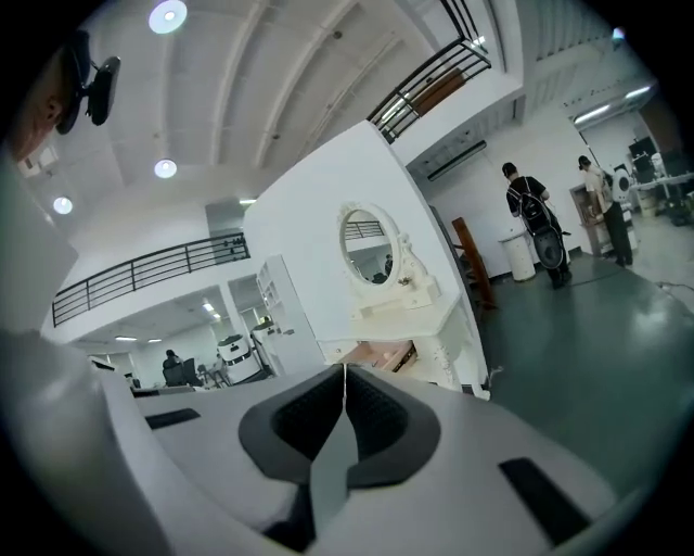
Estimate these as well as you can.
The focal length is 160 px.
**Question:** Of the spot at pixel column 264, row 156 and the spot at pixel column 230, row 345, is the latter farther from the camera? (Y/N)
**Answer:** N

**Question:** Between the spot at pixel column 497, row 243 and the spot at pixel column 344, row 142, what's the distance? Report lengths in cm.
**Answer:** approx. 299cm

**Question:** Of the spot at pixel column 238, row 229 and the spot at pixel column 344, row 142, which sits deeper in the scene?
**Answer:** the spot at pixel column 238, row 229

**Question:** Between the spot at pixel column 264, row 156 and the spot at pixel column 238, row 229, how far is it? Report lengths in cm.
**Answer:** approx. 258cm

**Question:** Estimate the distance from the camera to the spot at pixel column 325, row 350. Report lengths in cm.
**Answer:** approx. 111cm

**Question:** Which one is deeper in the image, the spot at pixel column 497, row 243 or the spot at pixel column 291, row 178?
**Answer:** the spot at pixel column 497, row 243

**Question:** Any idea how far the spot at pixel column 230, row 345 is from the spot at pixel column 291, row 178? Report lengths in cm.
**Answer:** approx. 288cm

